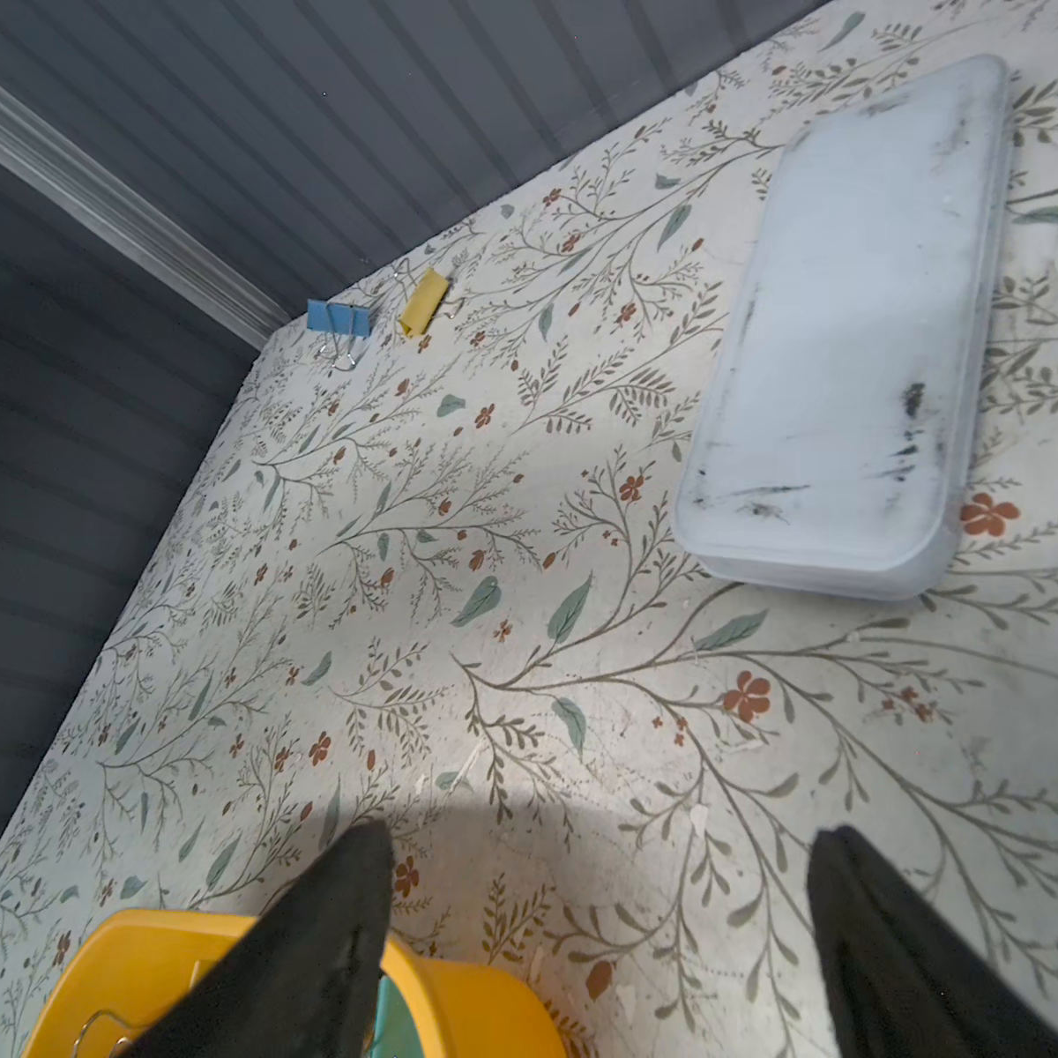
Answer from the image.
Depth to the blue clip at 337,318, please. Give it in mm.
536 mm

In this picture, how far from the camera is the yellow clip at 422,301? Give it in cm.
48.2 cm

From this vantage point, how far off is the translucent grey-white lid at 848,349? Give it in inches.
7.8 in

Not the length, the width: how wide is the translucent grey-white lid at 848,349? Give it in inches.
3.6 in

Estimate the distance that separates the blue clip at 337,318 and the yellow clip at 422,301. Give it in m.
0.108 m

